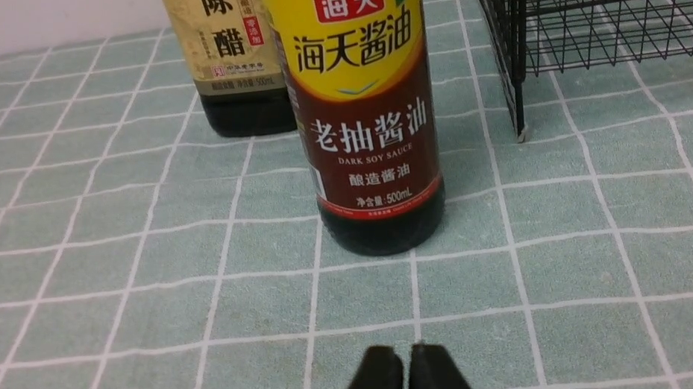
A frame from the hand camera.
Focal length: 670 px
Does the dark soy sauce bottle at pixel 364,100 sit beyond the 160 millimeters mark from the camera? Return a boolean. true
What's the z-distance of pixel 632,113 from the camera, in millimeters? 380 millimeters
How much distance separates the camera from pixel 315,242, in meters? 0.345 meters
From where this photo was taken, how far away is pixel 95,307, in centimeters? 33.5 centimeters
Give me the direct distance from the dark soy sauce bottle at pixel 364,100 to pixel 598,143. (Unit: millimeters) 162 millimeters
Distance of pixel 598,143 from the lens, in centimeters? 36.6 centimeters
